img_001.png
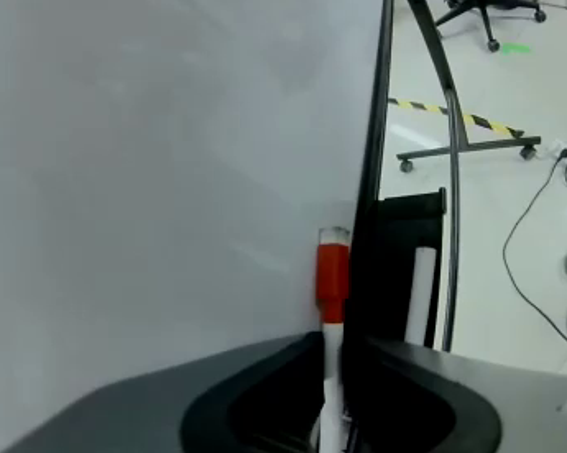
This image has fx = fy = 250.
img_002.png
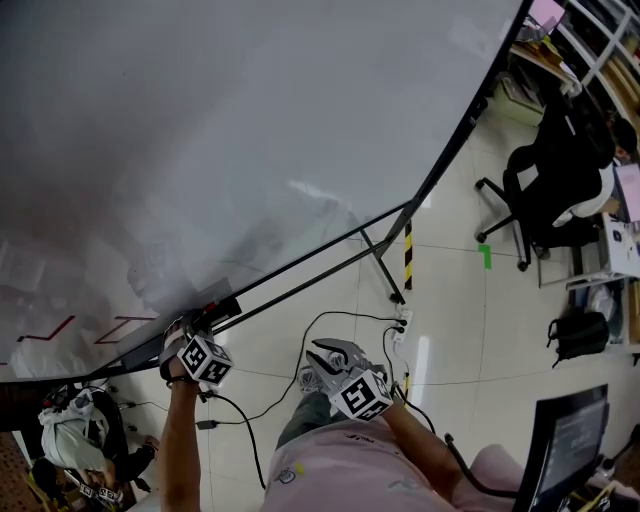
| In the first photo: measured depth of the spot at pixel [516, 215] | 65.7 cm |
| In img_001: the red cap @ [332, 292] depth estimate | 11.4 cm |
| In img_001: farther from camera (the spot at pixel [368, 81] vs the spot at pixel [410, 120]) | the spot at pixel [410, 120] |
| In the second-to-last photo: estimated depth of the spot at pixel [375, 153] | 15.0 cm |
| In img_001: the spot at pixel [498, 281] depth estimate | 64.9 cm |
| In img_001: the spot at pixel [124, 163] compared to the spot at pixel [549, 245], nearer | the spot at pixel [124, 163] |
